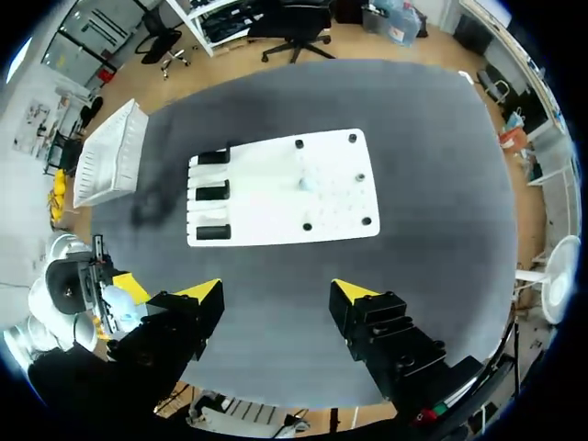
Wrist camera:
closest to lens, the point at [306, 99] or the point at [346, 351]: the point at [346, 351]
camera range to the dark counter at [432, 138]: 23.9cm
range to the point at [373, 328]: 6.2cm
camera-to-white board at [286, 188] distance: 27.5cm
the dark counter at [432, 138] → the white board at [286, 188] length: 26.7cm
